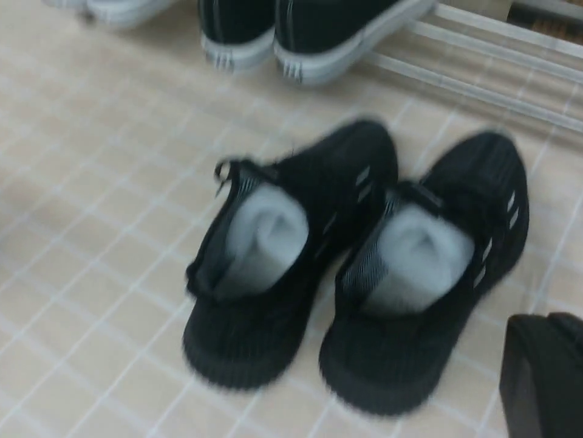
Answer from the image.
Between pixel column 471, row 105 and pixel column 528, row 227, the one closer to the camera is pixel column 528, row 227.
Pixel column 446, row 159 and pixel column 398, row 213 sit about 10.0 centimeters from each other.
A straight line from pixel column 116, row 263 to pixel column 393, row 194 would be 25.5 centimeters long.
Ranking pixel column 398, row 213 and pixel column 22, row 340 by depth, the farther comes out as pixel column 22, row 340.
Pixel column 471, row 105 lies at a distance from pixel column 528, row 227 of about 16.5 centimeters.
